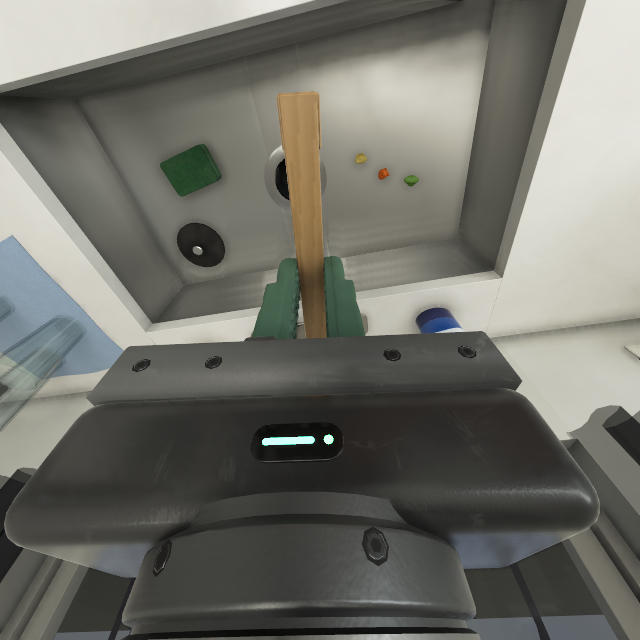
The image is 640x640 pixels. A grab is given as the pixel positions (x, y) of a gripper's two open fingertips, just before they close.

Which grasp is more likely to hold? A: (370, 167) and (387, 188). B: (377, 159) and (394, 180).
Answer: B

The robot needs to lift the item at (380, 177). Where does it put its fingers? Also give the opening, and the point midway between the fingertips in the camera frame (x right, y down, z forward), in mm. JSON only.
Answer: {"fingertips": [[370, 174], [397, 173]], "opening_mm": 56, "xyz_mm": [134, -306, 540]}

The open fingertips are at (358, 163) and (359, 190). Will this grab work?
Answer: No

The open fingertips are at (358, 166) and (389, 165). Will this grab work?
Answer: No

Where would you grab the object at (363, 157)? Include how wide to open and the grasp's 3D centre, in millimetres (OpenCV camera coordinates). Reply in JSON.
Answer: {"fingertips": [[345, 160], [376, 156]], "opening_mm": 64, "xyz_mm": [82, -327, 523]}

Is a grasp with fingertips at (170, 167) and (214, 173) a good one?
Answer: No

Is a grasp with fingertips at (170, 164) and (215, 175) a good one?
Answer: No

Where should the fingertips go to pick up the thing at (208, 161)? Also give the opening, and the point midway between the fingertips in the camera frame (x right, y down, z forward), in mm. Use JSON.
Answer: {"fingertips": [[179, 146], [206, 191]], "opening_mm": 86, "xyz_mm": [-258, -306, 527]}

